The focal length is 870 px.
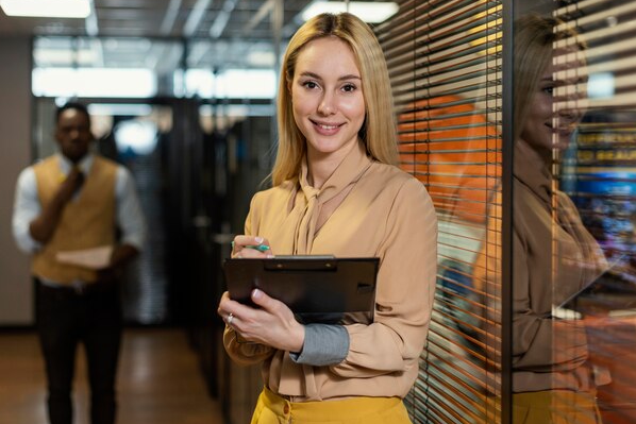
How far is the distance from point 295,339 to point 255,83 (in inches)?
99.1

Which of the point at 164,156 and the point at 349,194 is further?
the point at 164,156

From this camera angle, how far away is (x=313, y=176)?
170cm

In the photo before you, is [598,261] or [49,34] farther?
[49,34]

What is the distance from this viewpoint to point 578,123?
49.7 inches

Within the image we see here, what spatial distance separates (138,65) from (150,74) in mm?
144

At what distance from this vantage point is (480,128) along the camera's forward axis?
163 centimetres

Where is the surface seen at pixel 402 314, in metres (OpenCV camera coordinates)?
(0.14, 0.17, 1.49)

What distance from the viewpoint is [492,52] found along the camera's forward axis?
1.56 metres

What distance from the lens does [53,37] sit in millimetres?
8346

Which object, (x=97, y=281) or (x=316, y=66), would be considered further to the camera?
(x=97, y=281)

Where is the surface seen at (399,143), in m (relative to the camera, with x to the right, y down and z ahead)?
(0.20, -0.17, 2.17)

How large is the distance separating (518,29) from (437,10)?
0.46 m

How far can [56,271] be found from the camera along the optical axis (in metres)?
3.98

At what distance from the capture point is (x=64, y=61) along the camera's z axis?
330 inches

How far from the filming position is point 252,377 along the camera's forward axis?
378 centimetres

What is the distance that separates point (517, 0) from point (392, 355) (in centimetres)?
62

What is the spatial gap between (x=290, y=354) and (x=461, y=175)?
54 cm

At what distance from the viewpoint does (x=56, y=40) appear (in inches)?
330

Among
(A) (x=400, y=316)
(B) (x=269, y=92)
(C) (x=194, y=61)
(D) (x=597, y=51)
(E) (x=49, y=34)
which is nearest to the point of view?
(D) (x=597, y=51)

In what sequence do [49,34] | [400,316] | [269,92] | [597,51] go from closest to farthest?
[597,51] < [400,316] < [269,92] < [49,34]

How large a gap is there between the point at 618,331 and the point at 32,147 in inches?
307

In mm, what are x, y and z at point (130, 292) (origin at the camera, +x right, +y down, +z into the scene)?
(-1814, 781, 8413)
